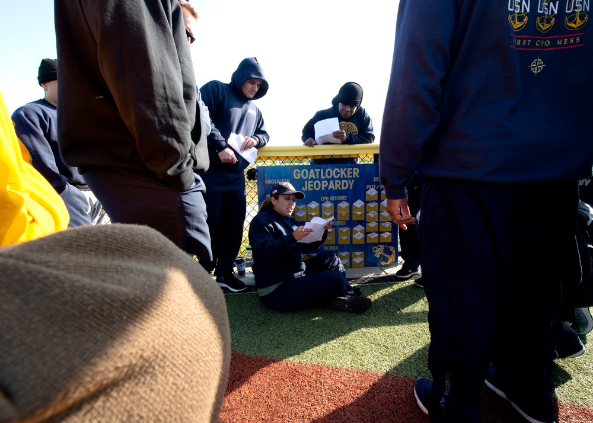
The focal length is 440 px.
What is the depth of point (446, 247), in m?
1.513
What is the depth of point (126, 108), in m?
1.439
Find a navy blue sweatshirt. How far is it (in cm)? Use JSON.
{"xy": [234, 112], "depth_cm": 291.6}
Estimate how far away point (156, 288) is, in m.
0.874
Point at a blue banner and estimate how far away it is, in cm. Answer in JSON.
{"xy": [344, 205], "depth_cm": 314.3}
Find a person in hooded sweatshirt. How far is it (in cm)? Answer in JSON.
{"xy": [230, 162], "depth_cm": 276.5}
